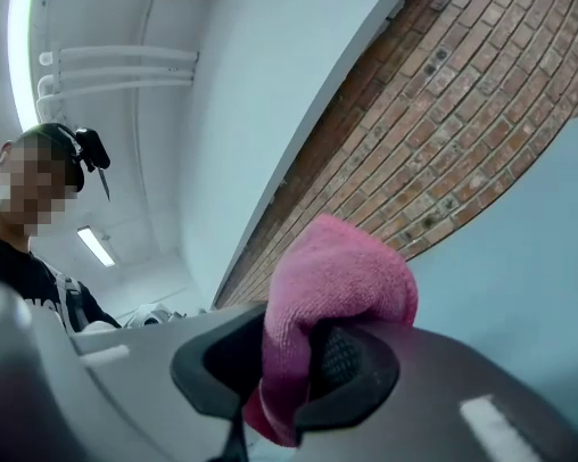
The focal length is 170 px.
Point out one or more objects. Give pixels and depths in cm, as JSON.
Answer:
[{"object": "pink cloth", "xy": [337, 273], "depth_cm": 8.1}]

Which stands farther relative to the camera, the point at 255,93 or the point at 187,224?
the point at 187,224

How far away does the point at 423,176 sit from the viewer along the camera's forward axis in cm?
47.3

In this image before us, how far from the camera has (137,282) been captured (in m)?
3.165

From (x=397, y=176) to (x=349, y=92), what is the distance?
0.381 meters

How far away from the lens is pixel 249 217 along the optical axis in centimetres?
104.6

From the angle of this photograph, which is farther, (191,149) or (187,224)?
(187,224)

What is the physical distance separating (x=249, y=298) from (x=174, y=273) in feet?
9.398

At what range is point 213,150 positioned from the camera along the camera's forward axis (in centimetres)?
114.4

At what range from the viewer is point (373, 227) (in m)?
0.664

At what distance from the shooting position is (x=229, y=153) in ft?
3.261

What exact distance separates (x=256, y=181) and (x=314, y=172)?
0.317 m

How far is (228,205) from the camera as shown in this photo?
120.1 centimetres

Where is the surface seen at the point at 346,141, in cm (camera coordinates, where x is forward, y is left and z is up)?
(62.1, -23.4, 36.0)

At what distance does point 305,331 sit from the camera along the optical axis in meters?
0.081

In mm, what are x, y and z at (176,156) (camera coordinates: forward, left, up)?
(1981, 1549, 1002)

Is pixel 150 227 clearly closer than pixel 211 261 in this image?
No

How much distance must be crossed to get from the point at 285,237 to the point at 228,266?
0.865m
